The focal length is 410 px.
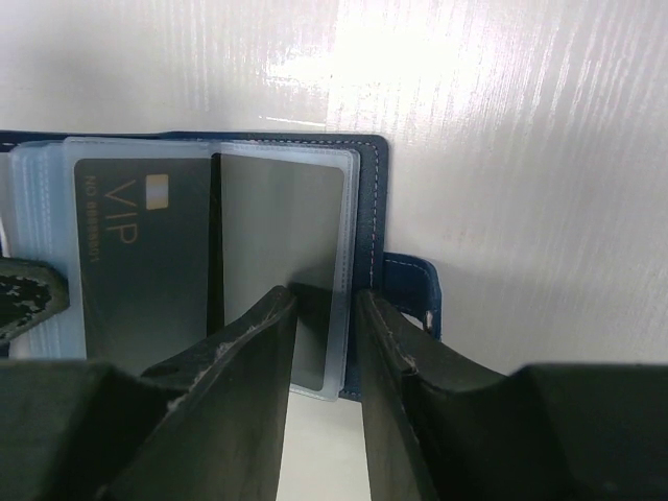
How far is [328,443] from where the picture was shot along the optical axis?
18.4 centimetres

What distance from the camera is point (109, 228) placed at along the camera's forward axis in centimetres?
12.1

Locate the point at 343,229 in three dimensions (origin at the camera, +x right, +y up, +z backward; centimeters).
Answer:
(0.5, 0.7, -14.9)

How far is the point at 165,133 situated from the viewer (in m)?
0.166

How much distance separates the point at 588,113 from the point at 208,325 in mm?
154

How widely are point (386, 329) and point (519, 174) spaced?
0.241 feet

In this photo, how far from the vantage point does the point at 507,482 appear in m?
0.034

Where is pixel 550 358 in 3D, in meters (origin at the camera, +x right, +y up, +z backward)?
(0.079, -0.040, -0.147)

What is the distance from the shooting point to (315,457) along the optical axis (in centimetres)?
18.8

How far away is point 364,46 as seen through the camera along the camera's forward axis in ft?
0.452

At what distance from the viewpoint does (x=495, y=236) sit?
0.466 feet

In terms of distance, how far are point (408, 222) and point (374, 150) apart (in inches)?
1.12

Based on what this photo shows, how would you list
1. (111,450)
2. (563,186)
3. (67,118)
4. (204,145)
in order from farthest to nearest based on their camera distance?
(67,118)
(204,145)
(563,186)
(111,450)

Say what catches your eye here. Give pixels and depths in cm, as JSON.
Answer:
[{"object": "dark card marked VIP", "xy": [146, 262], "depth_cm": 13.5}, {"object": "plain grey card", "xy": [282, 230], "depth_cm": 15.5}]

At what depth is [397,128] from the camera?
142 millimetres

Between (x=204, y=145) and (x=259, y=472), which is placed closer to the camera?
(x=259, y=472)

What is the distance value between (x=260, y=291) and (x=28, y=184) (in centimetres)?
8.3

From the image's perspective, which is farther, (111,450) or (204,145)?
(204,145)
